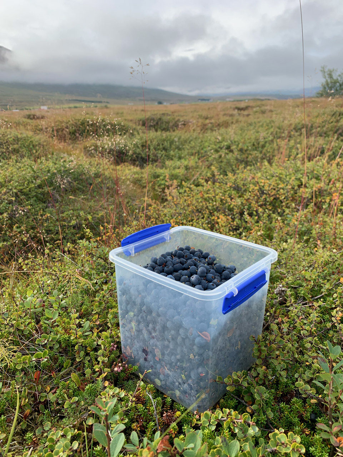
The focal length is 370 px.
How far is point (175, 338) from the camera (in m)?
0.397
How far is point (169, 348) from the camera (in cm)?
40.9
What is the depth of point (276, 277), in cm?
64.7
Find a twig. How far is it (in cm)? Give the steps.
Pixel: (154, 411)
Endpoints: (148, 392), (159, 431)
Apparent size = sqrt((159 - 148)**2 + (431 - 392)**2) = 41 px
Real size ~ 4.3 cm
Depth = focal length * real size / apparent size = 370 * 4.3 / 41 = 38.8 cm
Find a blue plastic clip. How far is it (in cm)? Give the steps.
Pixel: (144, 236)
Endpoints: (122, 246), (171, 225)
Apparent size = sqrt((171 - 122)**2 + (246 - 225)**2) = 53 px
Real size ~ 7.2 cm
Depth = focal length * real size / apparent size = 370 * 7.2 / 53 = 50.3 cm
